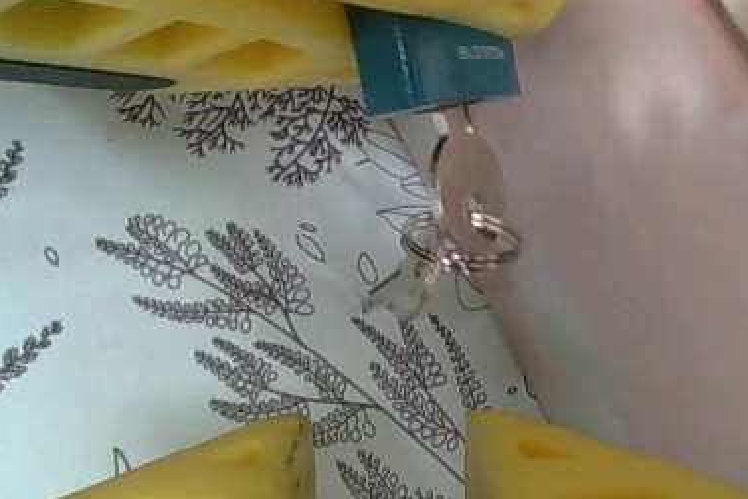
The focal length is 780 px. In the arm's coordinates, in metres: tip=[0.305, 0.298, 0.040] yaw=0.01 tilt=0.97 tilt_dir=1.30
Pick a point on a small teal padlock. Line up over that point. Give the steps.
Small teal padlock: pixel (430, 58)
Spot straight below the gripper: (327, 468)
Offset right in the image ≈ -0.008 m, after correcting for the viewing angle (in raw pixels, the point is right of the landing spot)
Offset up in the image ≈ 0.034 m
Image right, in the arm's axes = (cos(yaw), sin(yaw)) = (cos(0.01), sin(0.01)) = (1.000, 0.010)
Image up, in the arm's axes = (-sin(yaw), cos(yaw)) = (-0.010, 1.000)
Move = offset right × image right + offset up × image up = -0.008 × (1.000, 0.010) + 0.034 × (-0.010, 1.000) = (-0.008, 0.034) m
Goal = tip + move = (0.305, 0.298) + (-0.008, 0.034) = (0.297, 0.332) m
Length of the move = √((-0.008)² + 0.034²) = 0.035 m
Lined up before the move (within 0.02 m)? 0.035 ≥ 0.02, so no
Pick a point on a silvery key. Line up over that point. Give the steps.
Silvery key: pixel (469, 175)
Spot straight below the gripper: (327, 468)
Offset right in the image ≈ 0.003 m
Offset up in the image ≈ 0.028 m
Image right, in the arm's axes = (cos(yaw), sin(yaw)) = (cos(0.01), sin(0.01)) = (1.000, 0.010)
Image up, in the arm's axes = (-sin(yaw), cos(yaw)) = (-0.010, 1.000)
Move = offset right × image right + offset up × image up = 0.003 × (1.000, 0.010) + 0.028 × (-0.010, 1.000) = (0.003, 0.028) m
Goal = tip + move = (0.305, 0.298) + (0.003, 0.028) = (0.308, 0.326) m
Length of the move = √(0.003² + 0.028²) = 0.028 m
Lined up before the move (within 0.02 m)? 0.028 ≥ 0.02, so no
